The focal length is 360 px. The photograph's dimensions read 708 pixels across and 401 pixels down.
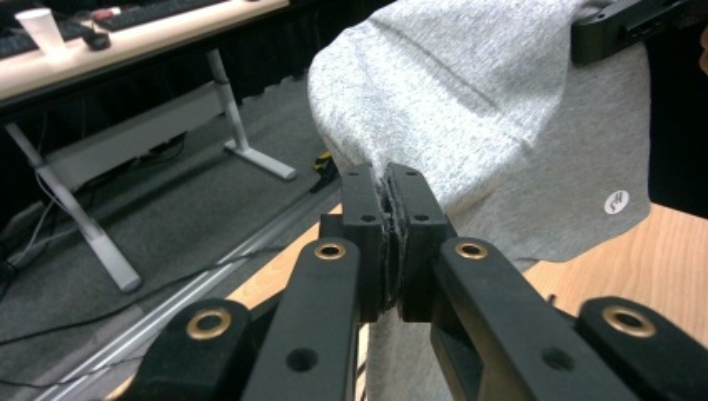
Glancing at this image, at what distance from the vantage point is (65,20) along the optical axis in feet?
3.47

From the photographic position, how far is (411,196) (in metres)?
0.09

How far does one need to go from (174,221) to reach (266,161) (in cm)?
49.1

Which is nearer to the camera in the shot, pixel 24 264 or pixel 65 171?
pixel 65 171

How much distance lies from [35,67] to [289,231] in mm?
887

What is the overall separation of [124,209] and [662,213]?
71.84 inches

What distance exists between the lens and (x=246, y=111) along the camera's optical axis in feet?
7.44

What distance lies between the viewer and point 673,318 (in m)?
0.37

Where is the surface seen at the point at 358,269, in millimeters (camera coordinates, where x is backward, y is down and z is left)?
(-70, 14, -1)

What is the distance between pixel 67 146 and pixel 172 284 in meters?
0.64

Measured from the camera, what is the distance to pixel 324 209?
1513mm

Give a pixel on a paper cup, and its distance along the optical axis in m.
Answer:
[40, 27], 0.907 m

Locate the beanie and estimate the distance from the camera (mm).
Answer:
(486, 101), 165 mm

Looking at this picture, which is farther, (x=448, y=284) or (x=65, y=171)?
(x=65, y=171)

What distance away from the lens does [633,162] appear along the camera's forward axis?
0.21 m

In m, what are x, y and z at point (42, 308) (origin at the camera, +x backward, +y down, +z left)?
(-1.232, 0.373, 1.064)

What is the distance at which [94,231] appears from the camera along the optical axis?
141.7 cm

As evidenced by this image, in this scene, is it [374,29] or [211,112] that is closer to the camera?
[374,29]

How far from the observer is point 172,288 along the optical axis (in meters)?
1.26
